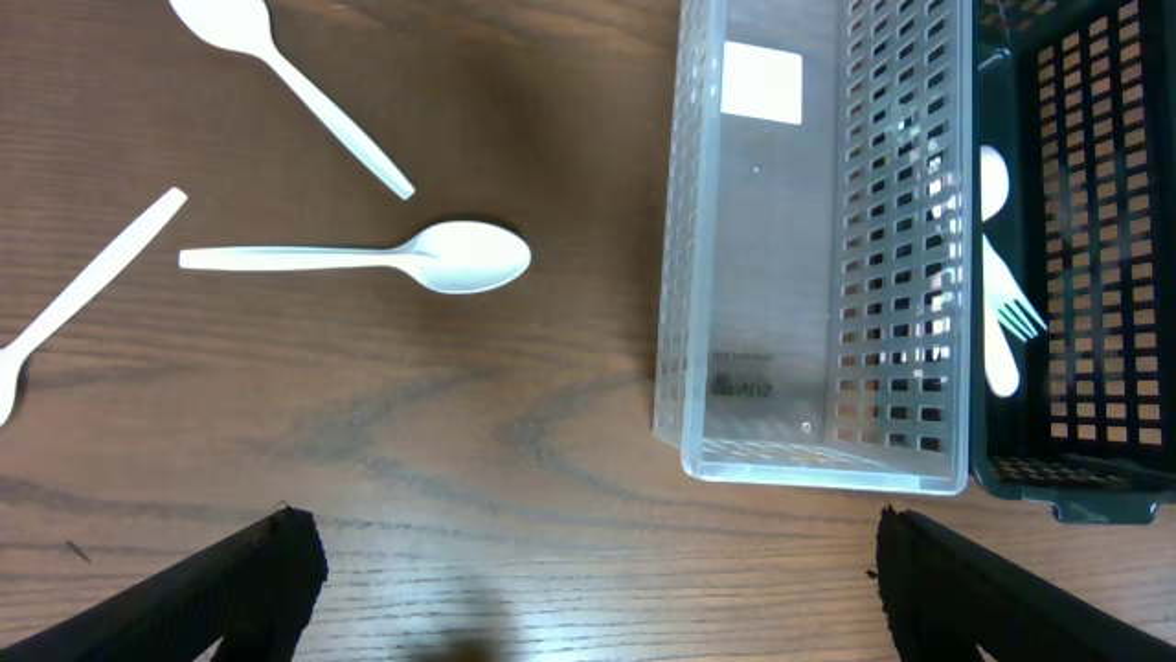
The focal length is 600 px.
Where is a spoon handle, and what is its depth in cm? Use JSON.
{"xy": [344, 129], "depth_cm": 30.4}
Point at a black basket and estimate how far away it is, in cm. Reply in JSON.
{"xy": [1075, 57], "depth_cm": 35.2}
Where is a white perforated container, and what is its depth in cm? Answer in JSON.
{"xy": [818, 256], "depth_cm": 35.1}
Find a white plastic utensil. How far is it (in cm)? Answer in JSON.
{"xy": [133, 239], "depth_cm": 28.1}
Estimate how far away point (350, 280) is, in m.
0.30
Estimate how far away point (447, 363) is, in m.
0.30
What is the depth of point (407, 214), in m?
0.31
